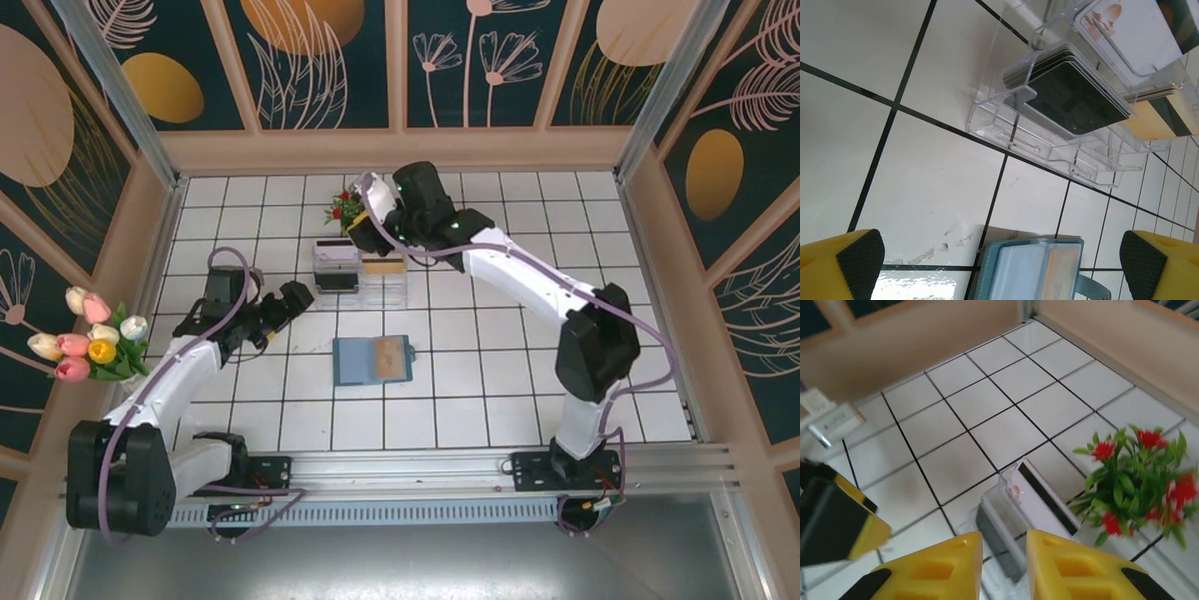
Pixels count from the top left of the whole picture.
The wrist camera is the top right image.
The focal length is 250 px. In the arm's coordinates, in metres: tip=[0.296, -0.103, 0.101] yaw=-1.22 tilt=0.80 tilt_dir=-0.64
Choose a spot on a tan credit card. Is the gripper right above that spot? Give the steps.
Tan credit card: at (1060, 280)
Spot straight below the gripper: (910, 196)
Gap right in the image ~ 0.154 m
Gap up in the image ~ -0.113 m
Image right, in the arm's axes = (cos(yaw), sin(yaw)) = (cos(-1.22), sin(-1.22)) = (0.344, -0.939)
Image up, in the arm's axes = (-sin(yaw), cos(yaw)) = (0.939, 0.344)
Move = gap right * image right + gap up * image up = 0.154 * (0.344, -0.939) + (-0.113) * (0.939, 0.344) = (-0.053, -0.183) m
New position = tip + move = (0.296, -0.103) + (-0.053, -0.183) = (0.243, -0.286) m
Length of the move = sqrt((-0.053)**2 + (-0.183)**2) = 0.191 m
Lined up (within 0.02 m)? 0.191 >= 0.02, so no
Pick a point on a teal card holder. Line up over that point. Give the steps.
Teal card holder: at (1028, 272)
Spot straight below the gripper: (910, 196)
Gap right in the image ~ 0.099 m
Gap up in the image ~ -0.082 m
Image right, in the arm's axes = (cos(yaw), sin(yaw)) = (cos(-1.22), sin(-1.22)) = (0.344, -0.939)
Image up, in the arm's axes = (-sin(yaw), cos(yaw)) = (0.939, 0.344)
Move = gap right * image right + gap up * image up = 0.099 * (0.344, -0.939) + (-0.082) * (0.939, 0.344) = (-0.043, -0.121) m
New position = tip + move = (0.296, -0.103) + (-0.043, -0.121) = (0.253, -0.224) m
Length of the move = sqrt((-0.043)**2 + (-0.121)**2) = 0.128 m
Lined up before moving (within 0.02 m)? 0.128 >= 0.02, so no
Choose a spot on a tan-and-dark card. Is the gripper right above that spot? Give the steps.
Tan-and-dark card: at (1161, 115)
Spot straight below the gripper: (910, 196)
Gap right in the image ~ 0.187 m
Gap up in the image ~ 0.058 m
Image right, in the arm's axes = (cos(yaw), sin(yaw)) = (cos(-1.22), sin(-1.22)) = (0.344, -0.939)
Image up, in the arm's axes = (-sin(yaw), cos(yaw)) = (0.939, 0.344)
Move = gap right * image right + gap up * image up = 0.187 * (0.344, -0.939) + 0.058 * (0.939, 0.344) = (0.119, -0.156) m
New position = tip + move = (0.296, -0.103) + (0.119, -0.156) = (0.415, -0.259) m
Length of the move = sqrt(0.119**2 + (-0.156)**2) = 0.196 m
Lined up (within 0.02 m)? 0.196 >= 0.02, so no
